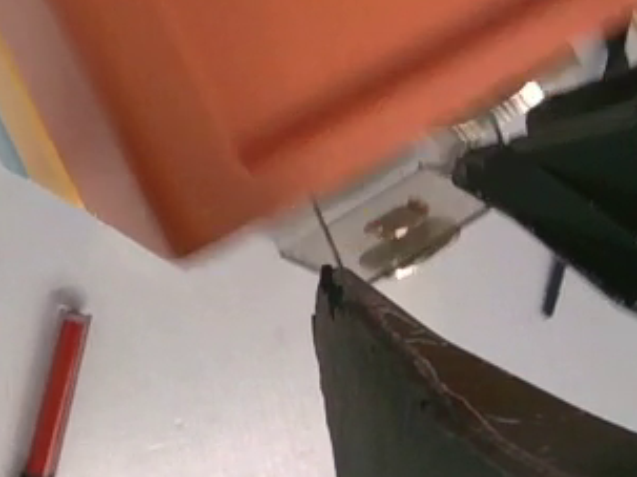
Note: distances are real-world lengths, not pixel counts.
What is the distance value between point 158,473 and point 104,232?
0.343 feet

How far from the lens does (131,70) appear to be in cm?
12.7

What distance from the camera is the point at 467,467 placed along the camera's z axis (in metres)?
0.082

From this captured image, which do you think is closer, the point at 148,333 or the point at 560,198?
the point at 560,198

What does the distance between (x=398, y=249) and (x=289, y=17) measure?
0.245 metres

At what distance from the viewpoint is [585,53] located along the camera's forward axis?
442 millimetres

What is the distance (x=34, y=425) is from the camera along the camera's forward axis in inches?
13.70

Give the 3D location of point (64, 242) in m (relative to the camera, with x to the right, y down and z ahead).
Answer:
(-0.100, 0.002, 0.343)

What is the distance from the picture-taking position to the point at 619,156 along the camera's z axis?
11.46 inches

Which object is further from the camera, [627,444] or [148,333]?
[148,333]

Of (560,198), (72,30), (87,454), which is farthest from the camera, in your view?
(87,454)

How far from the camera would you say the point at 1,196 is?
0.330 m

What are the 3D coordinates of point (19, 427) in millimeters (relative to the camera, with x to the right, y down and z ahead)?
(-118, 75, 346)

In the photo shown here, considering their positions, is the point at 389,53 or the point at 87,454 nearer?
the point at 389,53

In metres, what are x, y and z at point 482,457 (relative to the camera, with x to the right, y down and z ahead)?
(0.013, 0.018, 0.080)

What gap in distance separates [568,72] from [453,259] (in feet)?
0.333

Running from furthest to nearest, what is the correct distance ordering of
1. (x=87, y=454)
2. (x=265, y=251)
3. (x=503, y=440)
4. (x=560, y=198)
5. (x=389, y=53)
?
(x=265, y=251)
(x=87, y=454)
(x=560, y=198)
(x=389, y=53)
(x=503, y=440)

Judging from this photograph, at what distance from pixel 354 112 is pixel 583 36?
45 mm

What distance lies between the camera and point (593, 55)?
44.4 centimetres

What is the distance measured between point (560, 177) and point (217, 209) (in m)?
0.197

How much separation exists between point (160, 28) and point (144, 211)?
0.028 metres

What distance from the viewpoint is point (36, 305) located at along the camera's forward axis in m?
0.342

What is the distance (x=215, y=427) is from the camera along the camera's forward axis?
0.385 meters
